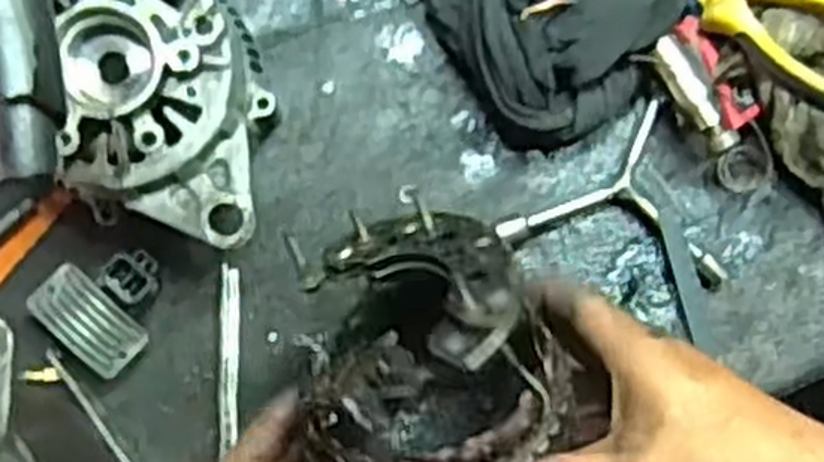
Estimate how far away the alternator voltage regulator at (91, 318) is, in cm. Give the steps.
Opposite edges: (26, 300), (152, 300)
Actual size ≈ 6.7 cm
Size in pixels = 152 - 26 = 126 px
Focal length ≈ 1060 px
Distance from the camera = focal length × actual size / size in pixels = 1060 × 6.7 / 126 = 56.4 cm
